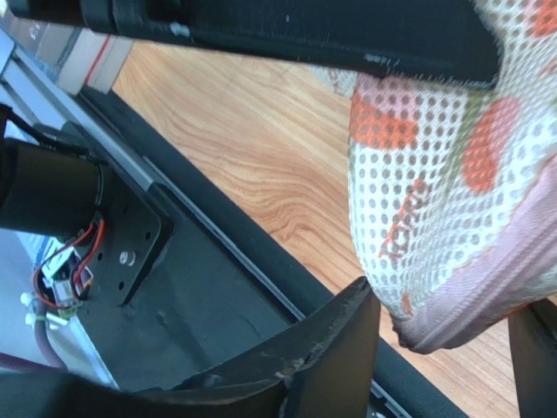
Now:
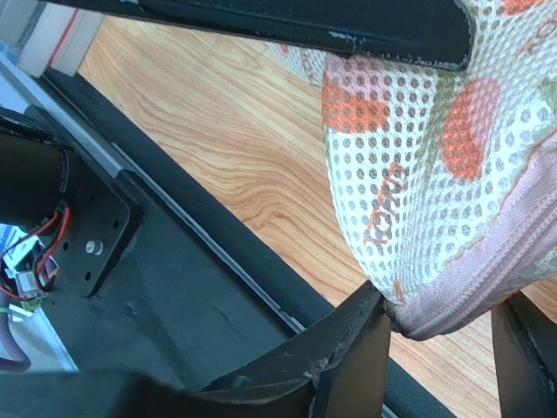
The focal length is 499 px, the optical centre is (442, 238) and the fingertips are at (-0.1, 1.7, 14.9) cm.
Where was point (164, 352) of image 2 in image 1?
[193, 359]
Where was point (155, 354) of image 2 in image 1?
[184, 361]
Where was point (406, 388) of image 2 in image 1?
[428, 397]
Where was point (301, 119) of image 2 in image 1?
[326, 133]
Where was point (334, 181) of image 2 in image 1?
[356, 194]
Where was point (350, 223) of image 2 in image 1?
[368, 236]
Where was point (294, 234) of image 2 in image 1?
[319, 246]
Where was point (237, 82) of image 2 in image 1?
[264, 98]
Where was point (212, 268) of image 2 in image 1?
[239, 278]
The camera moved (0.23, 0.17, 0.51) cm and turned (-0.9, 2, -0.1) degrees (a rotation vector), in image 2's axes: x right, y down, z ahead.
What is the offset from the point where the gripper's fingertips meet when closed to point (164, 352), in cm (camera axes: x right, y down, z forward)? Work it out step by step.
Match in image 1: (193, 359)
Lens distortion: small
Corrected for the turn = (193, 359) rotated by (0.9, -2, 0.1) degrees = (172, 352)
Disparity in x = 172 - 164 = 8 px, too small to triangulate
Estimated depth: about 28.6 cm
Right of the camera: about -16.1 cm
Down from the camera: about 6.6 cm
Offset = (right, down, depth) - fingertips = (-16.1, 6.6, 28.6) - (-0.1, 1.7, 14.9) = (-16.0, 4.9, 13.7) cm
Between the fingers? no
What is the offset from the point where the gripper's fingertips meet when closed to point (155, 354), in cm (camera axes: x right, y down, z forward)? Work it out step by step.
Match in image 1: (184, 361)
Lens distortion: small
Corrected for the turn = (184, 361) rotated by (0.9, -2, 0.1) degrees = (162, 354)
Disparity in x = 162 - 155 = 7 px, too small to triangulate
Estimated depth: about 28.9 cm
Right of the camera: about -16.8 cm
Down from the camera: about 6.8 cm
Offset = (right, down, depth) - fingertips = (-16.8, 6.8, 28.9) - (-0.1, 1.7, 14.9) = (-16.7, 5.1, 14.0) cm
Between the fingers? no
